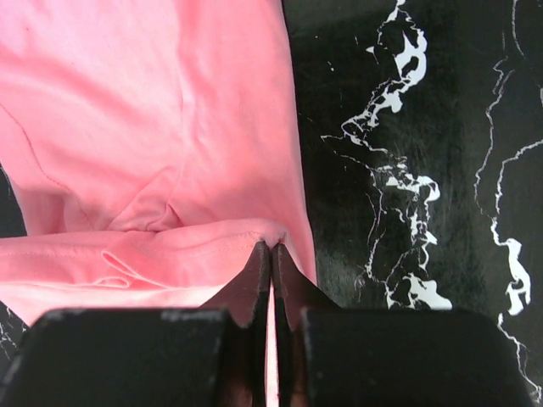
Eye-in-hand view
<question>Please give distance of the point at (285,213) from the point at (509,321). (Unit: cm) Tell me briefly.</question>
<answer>approx 16.1 cm</answer>
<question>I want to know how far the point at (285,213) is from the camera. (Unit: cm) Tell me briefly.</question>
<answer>Roughly 19.6 cm.</answer>
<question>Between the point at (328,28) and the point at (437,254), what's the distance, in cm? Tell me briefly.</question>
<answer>Straight line: 14.8 cm.</answer>
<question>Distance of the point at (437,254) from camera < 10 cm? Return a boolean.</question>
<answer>False</answer>
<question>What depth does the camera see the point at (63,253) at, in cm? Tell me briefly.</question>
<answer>Roughly 19.5 cm from the viewpoint.</answer>
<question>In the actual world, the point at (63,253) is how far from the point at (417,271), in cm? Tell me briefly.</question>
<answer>Best guess: 21.8 cm.</answer>
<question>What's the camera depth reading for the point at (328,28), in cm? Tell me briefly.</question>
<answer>I'd say 17.9 cm.</answer>
